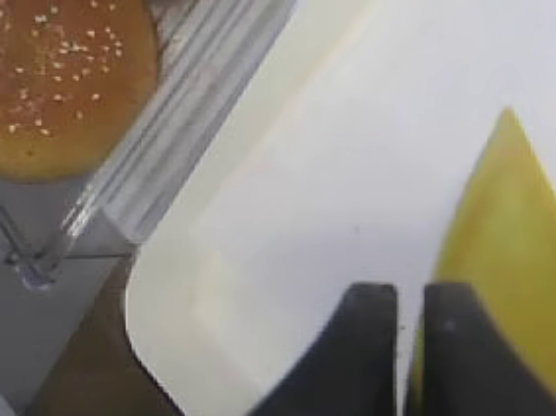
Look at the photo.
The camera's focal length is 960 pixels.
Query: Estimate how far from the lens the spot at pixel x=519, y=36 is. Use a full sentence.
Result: The camera sees the spot at pixel x=519, y=36 at a depth of 12 in.
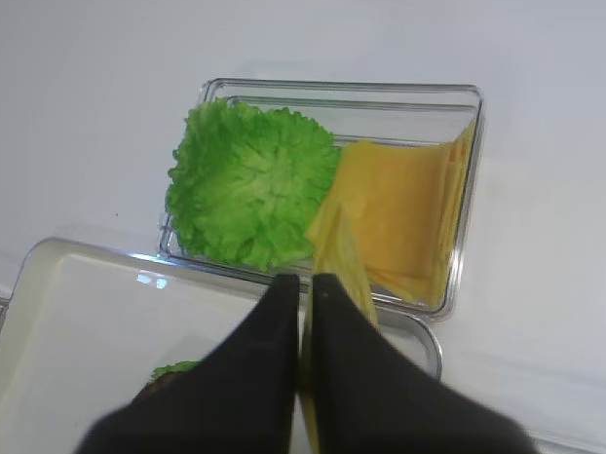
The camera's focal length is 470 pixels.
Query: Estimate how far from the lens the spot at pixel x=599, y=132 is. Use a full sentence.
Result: The camera sees the spot at pixel x=599, y=132 at a depth of 12 in.
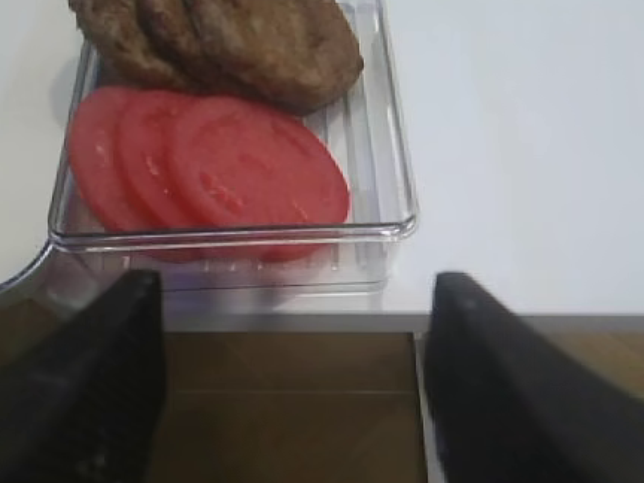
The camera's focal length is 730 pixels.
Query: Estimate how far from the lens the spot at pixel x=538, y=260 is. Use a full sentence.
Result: The camera sees the spot at pixel x=538, y=260 at a depth of 12 in.
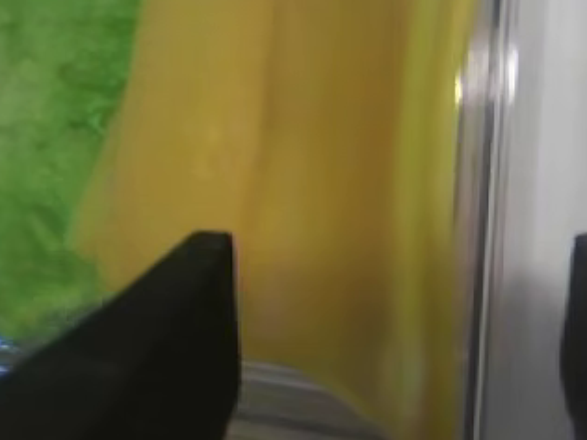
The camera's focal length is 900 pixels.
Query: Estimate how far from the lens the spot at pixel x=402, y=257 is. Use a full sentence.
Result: The camera sees the spot at pixel x=402, y=257 at a depth of 6 in.
